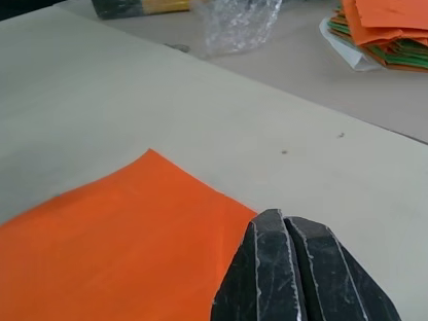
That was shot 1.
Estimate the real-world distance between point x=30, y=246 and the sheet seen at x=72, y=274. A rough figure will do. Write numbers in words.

Four centimetres

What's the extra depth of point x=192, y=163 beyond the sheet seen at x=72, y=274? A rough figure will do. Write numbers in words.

Six centimetres

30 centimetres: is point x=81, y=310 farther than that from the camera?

No

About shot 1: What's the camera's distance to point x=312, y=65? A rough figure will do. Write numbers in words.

Thirty-six centimetres

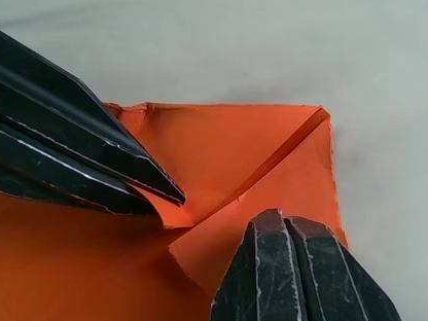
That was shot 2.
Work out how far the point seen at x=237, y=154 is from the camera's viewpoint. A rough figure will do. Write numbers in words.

Twelve centimetres

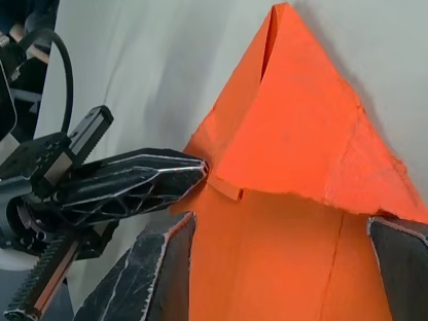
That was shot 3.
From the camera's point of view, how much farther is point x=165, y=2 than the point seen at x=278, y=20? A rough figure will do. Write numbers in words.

Eleven centimetres

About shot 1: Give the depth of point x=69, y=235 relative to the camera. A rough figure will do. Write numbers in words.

Twenty-three centimetres

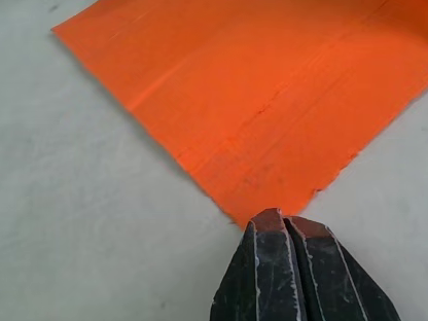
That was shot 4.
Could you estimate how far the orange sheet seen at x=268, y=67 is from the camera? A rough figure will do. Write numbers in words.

Fourteen centimetres

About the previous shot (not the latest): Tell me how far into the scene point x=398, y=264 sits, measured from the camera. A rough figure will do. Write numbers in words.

Eight centimetres

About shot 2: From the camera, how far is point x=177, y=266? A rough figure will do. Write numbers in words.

Eleven centimetres

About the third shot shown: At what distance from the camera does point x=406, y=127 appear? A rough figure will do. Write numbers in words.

Eleven centimetres

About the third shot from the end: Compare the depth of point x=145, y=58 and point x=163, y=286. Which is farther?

Point x=145, y=58

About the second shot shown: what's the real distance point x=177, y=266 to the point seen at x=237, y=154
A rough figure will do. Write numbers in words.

Four centimetres

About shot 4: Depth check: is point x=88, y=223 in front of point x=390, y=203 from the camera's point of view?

No

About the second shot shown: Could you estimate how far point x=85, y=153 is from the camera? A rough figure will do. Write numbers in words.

Eleven centimetres

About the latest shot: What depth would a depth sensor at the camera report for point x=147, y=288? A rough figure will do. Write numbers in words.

Eleven centimetres

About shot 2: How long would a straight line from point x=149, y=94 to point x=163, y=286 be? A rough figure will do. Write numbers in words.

Eight centimetres

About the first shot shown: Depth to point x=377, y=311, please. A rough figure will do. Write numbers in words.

Six centimetres

